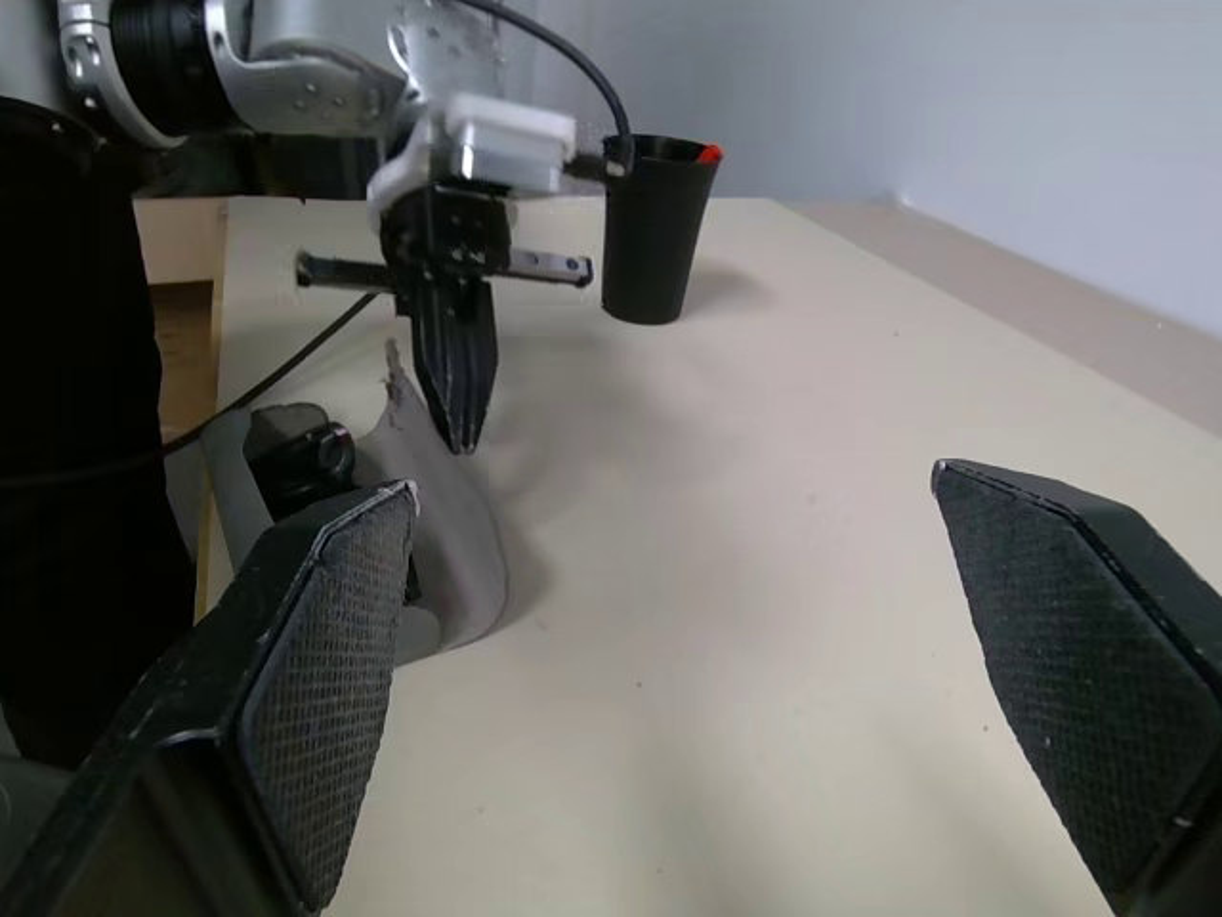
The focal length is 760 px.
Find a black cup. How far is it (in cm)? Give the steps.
Location: (655, 205)
Endpoints: (608, 218), (695, 240)
Apparent size = √((695 - 608)² + (240 - 218)²) = 90 px
True size ≈ 6.1 cm
Distance from the camera = focal length · true size / apparent size = 760 · 6.1 / 90 = 51.5 cm
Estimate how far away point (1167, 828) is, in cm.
6.1
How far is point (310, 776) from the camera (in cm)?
6.6
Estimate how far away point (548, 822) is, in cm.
22.0
